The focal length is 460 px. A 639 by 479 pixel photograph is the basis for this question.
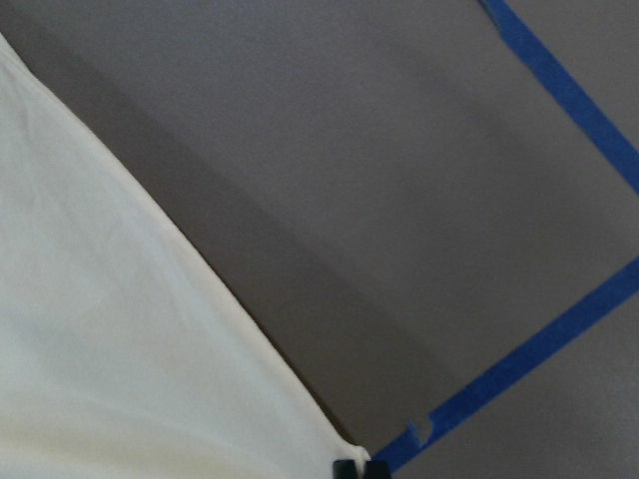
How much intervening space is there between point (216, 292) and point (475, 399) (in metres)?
0.110

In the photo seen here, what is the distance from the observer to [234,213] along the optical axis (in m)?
0.195

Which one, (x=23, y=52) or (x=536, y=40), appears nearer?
(x=536, y=40)

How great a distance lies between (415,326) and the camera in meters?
0.184

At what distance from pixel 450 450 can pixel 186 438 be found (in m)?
0.104

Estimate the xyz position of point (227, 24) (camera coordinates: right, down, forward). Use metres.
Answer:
(-0.040, -0.091, 0.196)

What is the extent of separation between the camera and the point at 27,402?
20.0cm

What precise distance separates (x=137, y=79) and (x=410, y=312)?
0.503ft

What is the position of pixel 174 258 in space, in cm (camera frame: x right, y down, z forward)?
(-6.1, 0.9, 19.3)

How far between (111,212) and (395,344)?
13.4cm

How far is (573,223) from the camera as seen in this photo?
17.6 centimetres

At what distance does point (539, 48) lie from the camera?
178mm

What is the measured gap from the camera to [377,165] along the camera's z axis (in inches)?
7.34

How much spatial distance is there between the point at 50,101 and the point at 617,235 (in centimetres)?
24.3

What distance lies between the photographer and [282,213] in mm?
192

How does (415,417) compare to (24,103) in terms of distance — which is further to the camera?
(24,103)

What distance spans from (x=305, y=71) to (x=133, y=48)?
0.077 meters

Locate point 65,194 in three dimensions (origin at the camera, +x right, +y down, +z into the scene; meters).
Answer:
(-0.113, -0.020, 0.205)

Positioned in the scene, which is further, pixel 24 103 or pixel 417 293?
pixel 24 103

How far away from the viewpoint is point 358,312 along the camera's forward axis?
0.613 ft

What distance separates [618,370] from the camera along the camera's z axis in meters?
0.173
